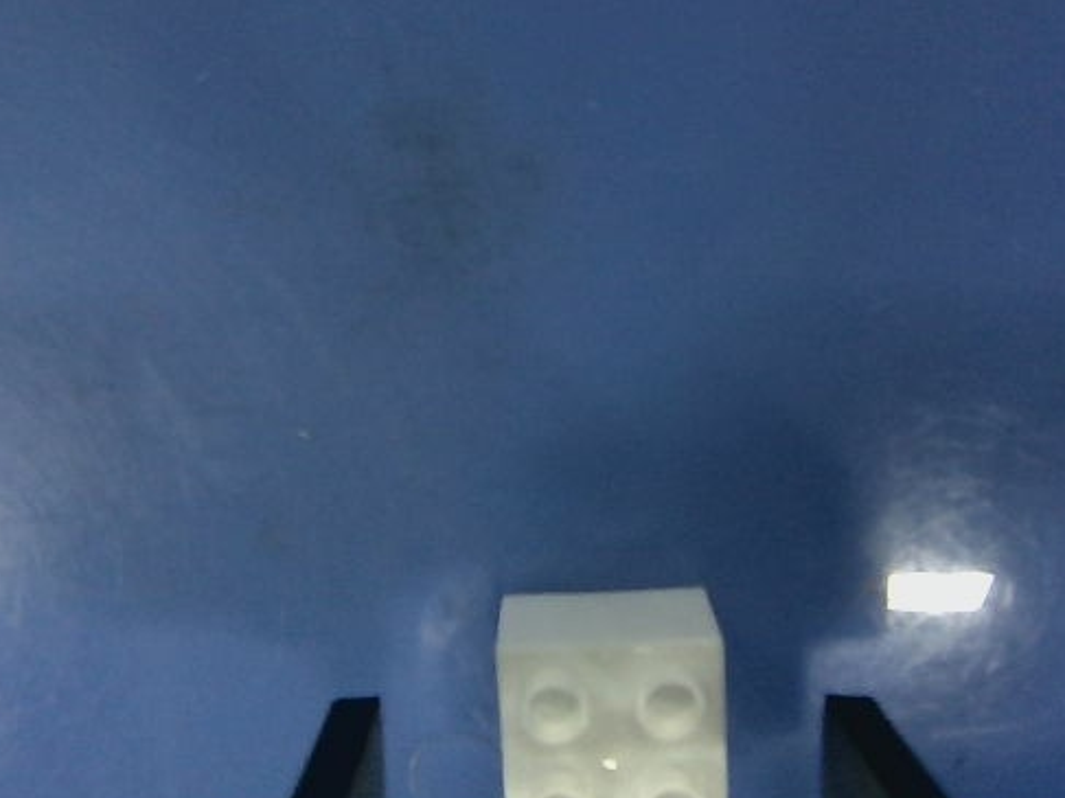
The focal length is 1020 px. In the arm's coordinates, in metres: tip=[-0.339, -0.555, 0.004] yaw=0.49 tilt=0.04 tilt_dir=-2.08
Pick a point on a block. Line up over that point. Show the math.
Block: at (610, 678)
Spot straight below the gripper: (610, 734)
Gap right in the picture ≈ -0.001 m
Gap up in the picture ≈ 0.014 m
Picture right, in the arm's axes = (cos(yaw), sin(yaw)) = (cos(0.49), sin(0.49)) = (0.882, 0.471)
Picture up, in the arm's axes = (-sin(yaw), cos(yaw)) = (-0.471, 0.882)
Move = gap right × picture right + gap up × picture up = -0.001 × (0.882, 0.471) + 0.014 × (-0.471, 0.882) = (-0.007, 0.012) m
Goal = tip + move = (-0.339, -0.555) + (-0.007, 0.012) = (-0.346, -0.543) m
Length of the move = √((-0.007)² + 0.012²) = 0.014 m
Lined up before moving (within 0.02 m)? 0.014 < 0.02, so yes
